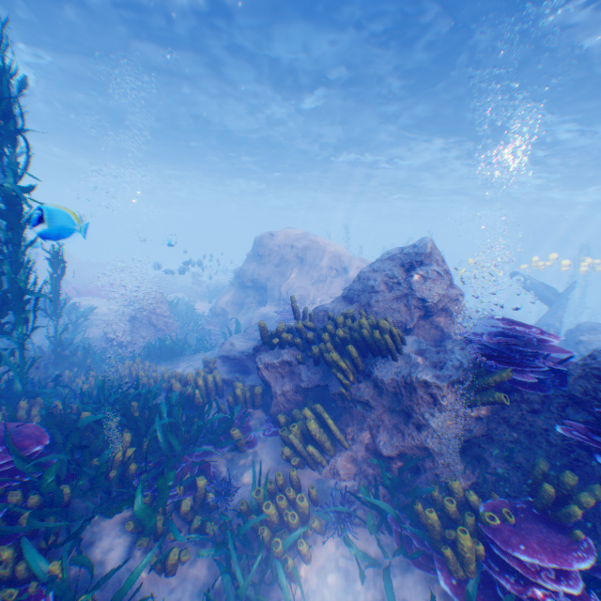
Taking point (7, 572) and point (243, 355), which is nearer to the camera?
point (7, 572)

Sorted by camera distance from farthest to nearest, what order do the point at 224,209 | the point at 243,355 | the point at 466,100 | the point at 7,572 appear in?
1. the point at 224,209
2. the point at 466,100
3. the point at 243,355
4. the point at 7,572

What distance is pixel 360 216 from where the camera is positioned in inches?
2147

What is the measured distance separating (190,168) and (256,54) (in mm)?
22217

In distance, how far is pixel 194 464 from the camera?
5.12 meters

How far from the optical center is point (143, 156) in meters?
29.7

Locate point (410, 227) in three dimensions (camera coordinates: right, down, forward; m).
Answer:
(23.21, -15.31, 63.22)

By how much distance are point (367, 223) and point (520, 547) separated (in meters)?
64.4

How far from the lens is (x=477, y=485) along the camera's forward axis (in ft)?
13.5

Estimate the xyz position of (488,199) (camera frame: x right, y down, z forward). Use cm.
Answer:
(2150, -1153, 3431)

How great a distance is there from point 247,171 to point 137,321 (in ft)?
76.3

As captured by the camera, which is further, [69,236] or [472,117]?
[472,117]

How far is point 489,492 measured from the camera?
4.09 meters

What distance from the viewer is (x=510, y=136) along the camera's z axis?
1862 cm

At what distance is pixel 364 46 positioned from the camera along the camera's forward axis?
39.6 ft

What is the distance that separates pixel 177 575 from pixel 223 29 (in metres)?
16.4

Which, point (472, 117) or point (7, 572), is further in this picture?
point (472, 117)

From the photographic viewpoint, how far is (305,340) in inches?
236

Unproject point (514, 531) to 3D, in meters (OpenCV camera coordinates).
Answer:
(2.26, 2.44, 3.18)

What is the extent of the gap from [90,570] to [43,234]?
12.1 ft

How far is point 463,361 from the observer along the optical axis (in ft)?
14.3

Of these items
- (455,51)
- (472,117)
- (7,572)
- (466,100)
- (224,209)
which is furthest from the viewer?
(224,209)

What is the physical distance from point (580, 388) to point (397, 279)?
3.55m
